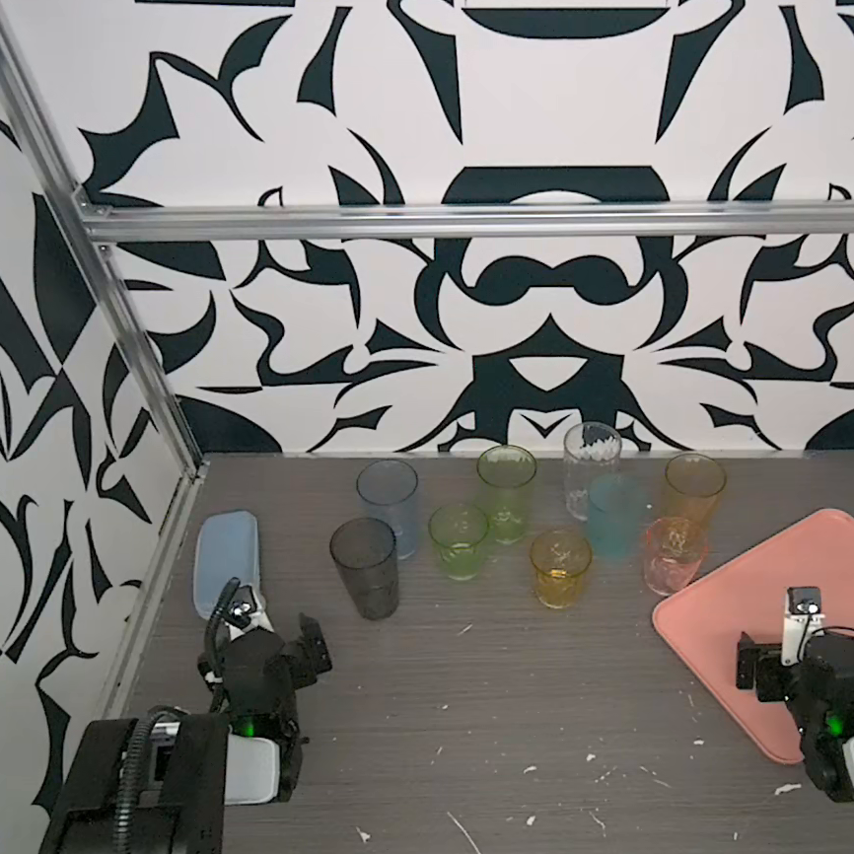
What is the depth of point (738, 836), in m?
0.853
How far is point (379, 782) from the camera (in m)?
0.897
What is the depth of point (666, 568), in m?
1.077
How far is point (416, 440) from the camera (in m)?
1.269
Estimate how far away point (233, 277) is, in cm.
103.8
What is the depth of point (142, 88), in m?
0.854
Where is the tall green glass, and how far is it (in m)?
(506, 472), 1.039 m
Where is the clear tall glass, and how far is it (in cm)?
(594, 455), 113.6 cm
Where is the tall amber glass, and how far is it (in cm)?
(694, 483), 102.3 cm
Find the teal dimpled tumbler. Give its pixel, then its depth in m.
(617, 511), 1.047 m
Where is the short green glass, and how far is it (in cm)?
(460, 544), 111.5 cm
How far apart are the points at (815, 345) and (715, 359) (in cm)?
14.8
